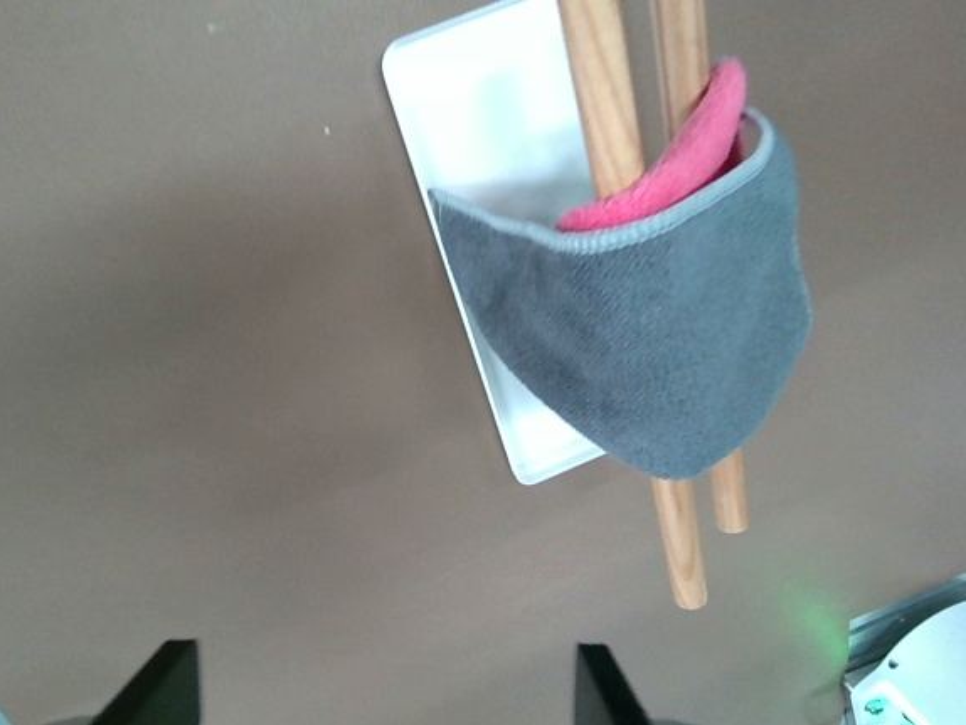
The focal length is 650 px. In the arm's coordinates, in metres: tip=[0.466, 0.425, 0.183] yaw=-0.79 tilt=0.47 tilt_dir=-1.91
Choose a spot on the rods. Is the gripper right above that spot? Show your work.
Rods: at (684, 539)
Spot straight below the gripper: (329, 361)
Gap right in the image: about 0.125 m
Gap up in the image: about -0.037 m
Image right, in the arm's axes = (cos(yaw), sin(yaw)) = (cos(-0.79), sin(-0.79)) = (0.704, -0.710)
Image up, in the arm's axes = (-sin(yaw), cos(yaw)) = (0.710, 0.704)
Move = gap right * image right + gap up * image up = 0.125 * (0.704, -0.710) + (-0.037) * (0.710, 0.704) = (0.062, -0.115) m
Target = tip + move = (0.466, 0.425) + (0.062, -0.115) = (0.528, 0.310) m
Distance to move = sqrt(0.062^2 + (-0.115)^2) = 0.131 m
Lined up (within 0.02 m)? 0.131 >= 0.02, so no
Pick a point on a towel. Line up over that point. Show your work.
Towel: at (647, 328)
Spot straight below the gripper: (329, 361)
Gap right in the image: about 0.089 m
Gap up in the image: about 0.060 m
Image right, in the arm's axes = (cos(yaw), sin(yaw)) = (cos(-0.79), sin(-0.79)) = (0.704, -0.710)
Image up, in the arm's axes = (-sin(yaw), cos(yaw)) = (0.710, 0.704)
Move = gap right * image right + gap up * image up = 0.089 * (0.704, -0.710) + 0.060 * (0.710, 0.704) = (0.105, -0.021) m
Target = tip + move = (0.466, 0.425) + (0.105, -0.021) = (0.571, 0.404) m
Distance to move = sqrt(0.105^2 + (-0.021)^2) = 0.107 m
Lined up before the move (within 0.02 m)? 0.107 >= 0.02, so no
